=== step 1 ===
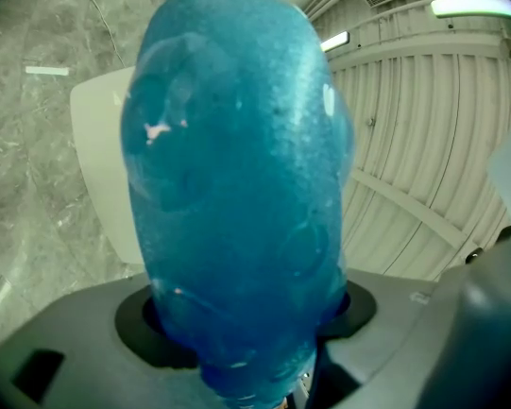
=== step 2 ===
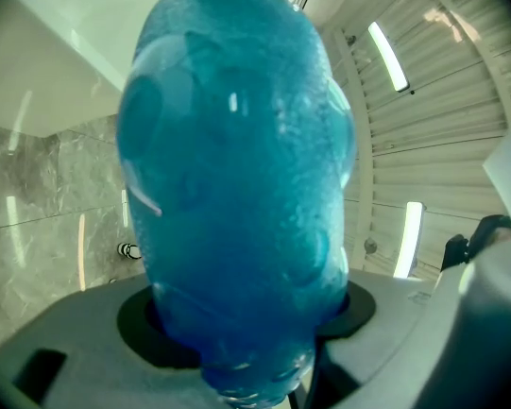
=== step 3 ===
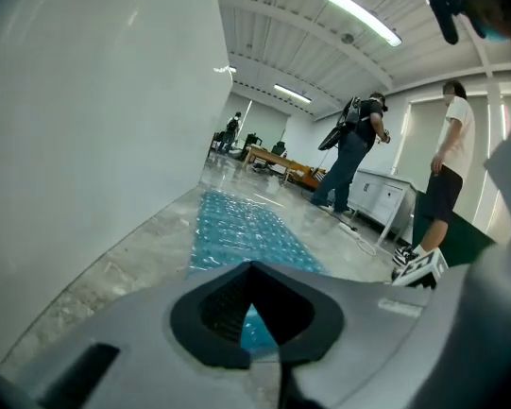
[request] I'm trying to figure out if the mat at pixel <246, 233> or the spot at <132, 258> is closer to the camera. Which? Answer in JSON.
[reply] {"result": "spot at <132, 258>"}
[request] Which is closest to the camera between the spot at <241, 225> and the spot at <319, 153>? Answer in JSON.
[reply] {"result": "spot at <241, 225>"}
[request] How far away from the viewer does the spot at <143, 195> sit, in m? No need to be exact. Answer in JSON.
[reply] {"result_m": 0.3}
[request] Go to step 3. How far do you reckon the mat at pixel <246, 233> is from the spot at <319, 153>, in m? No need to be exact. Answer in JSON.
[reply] {"result_m": 4.8}
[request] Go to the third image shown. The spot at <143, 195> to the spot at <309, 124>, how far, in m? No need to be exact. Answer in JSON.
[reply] {"result_m": 6.1}
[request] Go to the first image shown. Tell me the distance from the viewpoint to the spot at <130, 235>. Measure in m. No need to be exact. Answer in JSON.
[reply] {"result_m": 0.8}
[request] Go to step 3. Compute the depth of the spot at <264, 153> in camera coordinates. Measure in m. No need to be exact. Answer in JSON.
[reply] {"result_m": 2.4}
